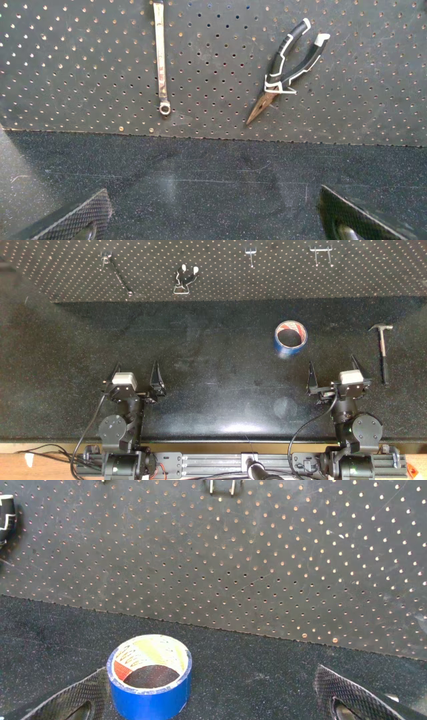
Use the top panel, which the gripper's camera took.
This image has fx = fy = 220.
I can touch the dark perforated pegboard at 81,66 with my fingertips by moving 8.3 inches to the left, 0.0 inches up and 9.7 inches forward.
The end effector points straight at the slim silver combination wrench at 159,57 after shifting 3.4 inches to the left and 0.7 inches up.
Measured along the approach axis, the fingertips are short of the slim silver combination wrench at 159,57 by 9.5 inches.
